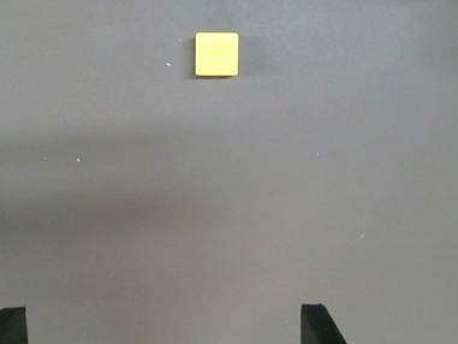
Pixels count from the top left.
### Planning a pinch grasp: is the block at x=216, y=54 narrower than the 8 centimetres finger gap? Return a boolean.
True

